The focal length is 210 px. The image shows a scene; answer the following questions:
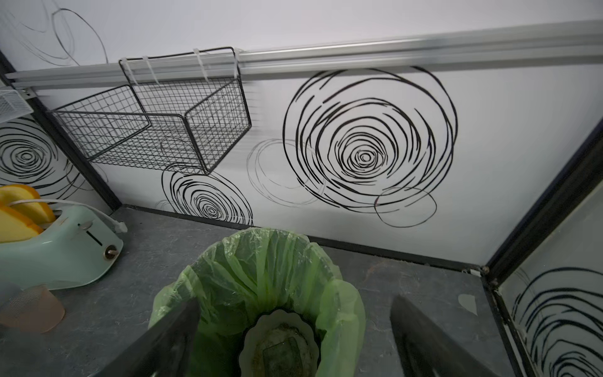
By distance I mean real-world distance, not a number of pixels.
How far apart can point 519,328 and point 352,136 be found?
1.606ft

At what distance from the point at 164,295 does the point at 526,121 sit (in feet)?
1.771

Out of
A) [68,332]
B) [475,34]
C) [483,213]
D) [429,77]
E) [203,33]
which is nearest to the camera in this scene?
[475,34]

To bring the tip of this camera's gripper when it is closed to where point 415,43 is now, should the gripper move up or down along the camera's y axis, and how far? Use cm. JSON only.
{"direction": "up", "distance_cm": 22.4}

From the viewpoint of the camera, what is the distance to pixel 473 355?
36.7 centimetres

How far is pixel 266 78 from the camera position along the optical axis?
38.8cm

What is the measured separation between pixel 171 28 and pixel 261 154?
270 millimetres

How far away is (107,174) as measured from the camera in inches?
29.06

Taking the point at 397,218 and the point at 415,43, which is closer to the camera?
the point at 415,43

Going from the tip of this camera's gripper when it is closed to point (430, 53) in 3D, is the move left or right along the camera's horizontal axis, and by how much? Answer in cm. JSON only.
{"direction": "right", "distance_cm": 17.8}

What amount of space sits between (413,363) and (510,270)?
1.833ft

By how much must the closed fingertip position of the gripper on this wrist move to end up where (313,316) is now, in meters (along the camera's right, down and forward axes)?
(0.029, 0.146, 0.249)

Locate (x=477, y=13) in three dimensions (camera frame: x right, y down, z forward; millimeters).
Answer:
(227, -201, 261)

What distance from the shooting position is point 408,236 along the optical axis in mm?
512

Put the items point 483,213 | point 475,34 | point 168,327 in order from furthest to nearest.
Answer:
point 483,213 > point 475,34 > point 168,327

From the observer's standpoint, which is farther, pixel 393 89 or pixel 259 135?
pixel 259 135

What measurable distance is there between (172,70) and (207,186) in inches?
12.19

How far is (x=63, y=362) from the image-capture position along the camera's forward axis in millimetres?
422

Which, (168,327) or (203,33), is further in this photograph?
(203,33)

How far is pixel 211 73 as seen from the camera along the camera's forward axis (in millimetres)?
372

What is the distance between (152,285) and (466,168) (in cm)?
73.2

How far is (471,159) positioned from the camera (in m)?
0.366

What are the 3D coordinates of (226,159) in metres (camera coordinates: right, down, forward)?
(-0.176, -0.067, 0.541)

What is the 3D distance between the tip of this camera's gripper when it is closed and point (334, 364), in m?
0.126

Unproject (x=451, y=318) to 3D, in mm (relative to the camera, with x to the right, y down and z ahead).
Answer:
(305, 238, 411)

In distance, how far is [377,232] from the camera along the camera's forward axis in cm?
53.5

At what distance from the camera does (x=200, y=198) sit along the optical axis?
2.199 ft
